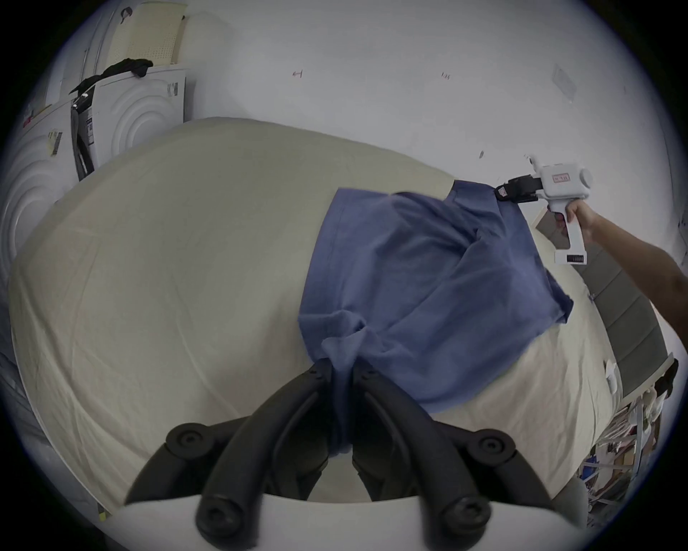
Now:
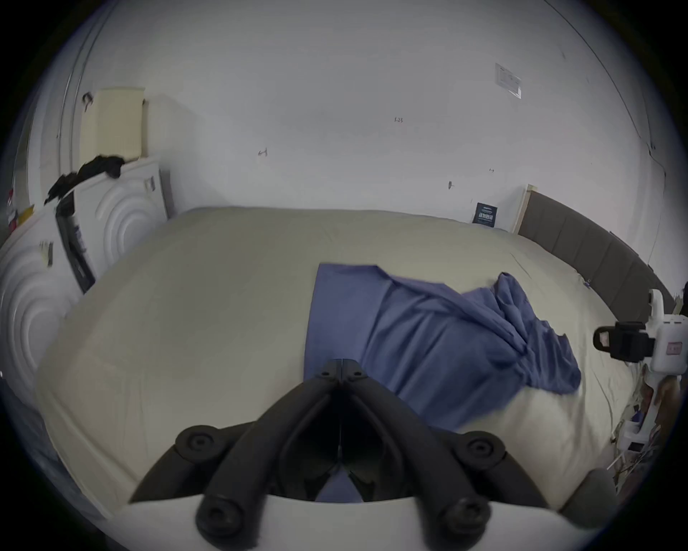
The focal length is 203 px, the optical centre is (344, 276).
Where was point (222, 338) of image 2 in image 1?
[206, 202]
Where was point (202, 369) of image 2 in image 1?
[171, 227]
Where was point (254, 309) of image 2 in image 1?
[251, 184]
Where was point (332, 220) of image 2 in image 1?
[354, 146]
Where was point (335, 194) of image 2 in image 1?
[362, 129]
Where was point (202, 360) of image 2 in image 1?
[175, 218]
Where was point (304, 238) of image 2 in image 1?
[321, 149]
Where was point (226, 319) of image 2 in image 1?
[216, 188]
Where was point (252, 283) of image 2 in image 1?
[256, 166]
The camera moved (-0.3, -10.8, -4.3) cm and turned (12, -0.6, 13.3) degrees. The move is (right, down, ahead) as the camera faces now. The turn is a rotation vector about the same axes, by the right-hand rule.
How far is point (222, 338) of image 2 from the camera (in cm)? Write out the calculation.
In image 1: (206, 202)
Lens distortion: too large to triangulate
Depth by eye ~ 28.2 cm
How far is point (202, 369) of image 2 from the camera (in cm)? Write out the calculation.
In image 1: (171, 227)
Lens distortion: too large to triangulate
Depth by eye ~ 23.1 cm
